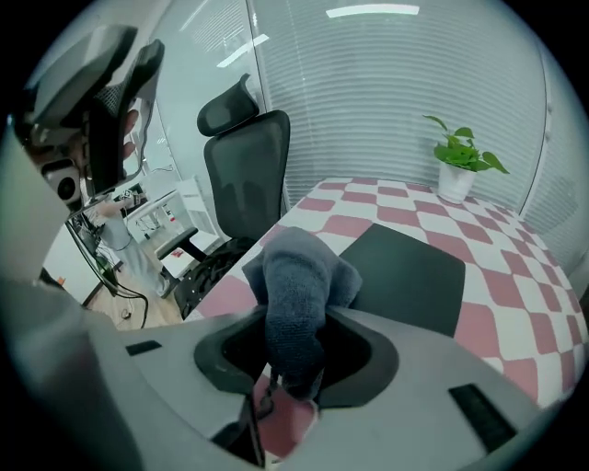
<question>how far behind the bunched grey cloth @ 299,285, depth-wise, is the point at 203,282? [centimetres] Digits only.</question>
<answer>43.8</answer>
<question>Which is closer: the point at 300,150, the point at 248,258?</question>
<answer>point at 248,258</answer>
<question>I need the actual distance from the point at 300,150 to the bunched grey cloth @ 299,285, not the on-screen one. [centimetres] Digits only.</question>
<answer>57.2</answer>
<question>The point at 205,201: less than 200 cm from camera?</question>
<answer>Yes.</answer>
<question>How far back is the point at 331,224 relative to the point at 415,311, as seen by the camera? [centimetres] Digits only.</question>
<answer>15.4</answer>
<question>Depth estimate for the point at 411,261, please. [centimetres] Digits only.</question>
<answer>14.1</answer>
